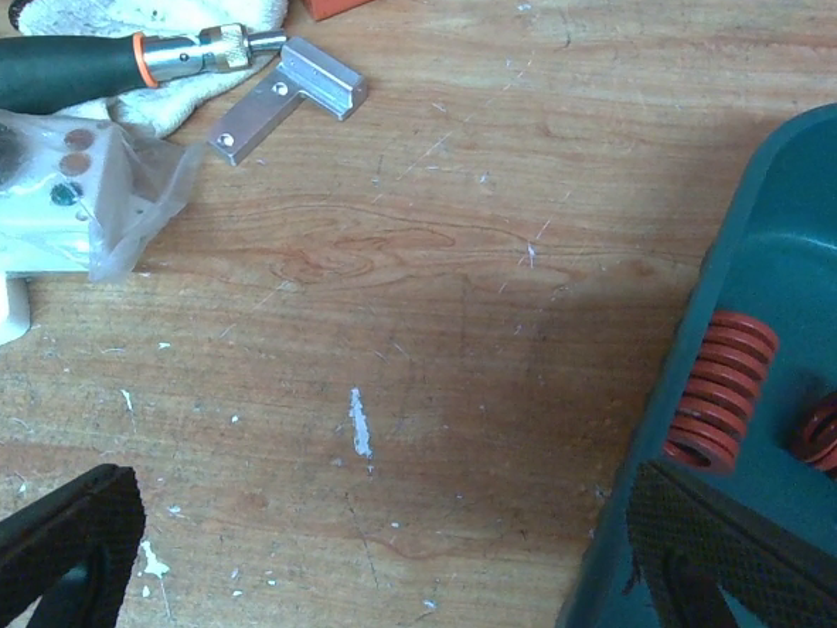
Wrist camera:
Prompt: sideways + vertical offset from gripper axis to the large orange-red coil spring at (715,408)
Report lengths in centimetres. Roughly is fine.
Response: It's 11 centimetres right and 4 centimetres down.

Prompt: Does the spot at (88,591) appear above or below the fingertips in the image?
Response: The spot at (88,591) appears below the fingertips in the image.

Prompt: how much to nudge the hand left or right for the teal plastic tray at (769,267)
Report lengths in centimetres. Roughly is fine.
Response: Looks like 16 centimetres right.

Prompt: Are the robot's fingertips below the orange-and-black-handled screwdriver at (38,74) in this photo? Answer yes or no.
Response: Yes.

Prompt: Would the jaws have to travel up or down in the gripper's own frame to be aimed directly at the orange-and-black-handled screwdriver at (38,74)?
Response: Move up.

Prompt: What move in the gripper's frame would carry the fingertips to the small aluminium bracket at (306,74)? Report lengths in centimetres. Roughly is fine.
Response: It's 4 centimetres left, 5 centimetres up and 22 centimetres forward in the gripper's frame.

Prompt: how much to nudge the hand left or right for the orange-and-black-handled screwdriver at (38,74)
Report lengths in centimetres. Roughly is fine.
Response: Looks like 17 centimetres left.

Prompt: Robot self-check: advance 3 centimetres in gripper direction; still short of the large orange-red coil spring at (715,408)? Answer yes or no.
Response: yes

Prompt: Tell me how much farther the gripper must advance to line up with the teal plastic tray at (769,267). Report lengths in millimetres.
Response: 139 millimetres or so.

